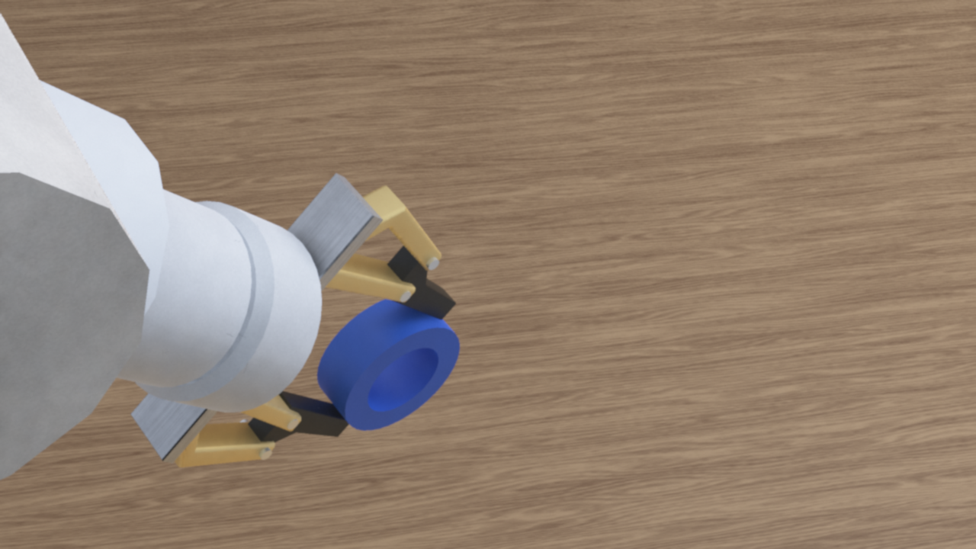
Quick check: width of the roll of tape seen at (375,352) (inches)? 1.9 inches.
what depth is the roll of tape seen at (375,352) at
I need it in inches. 19.6 inches.
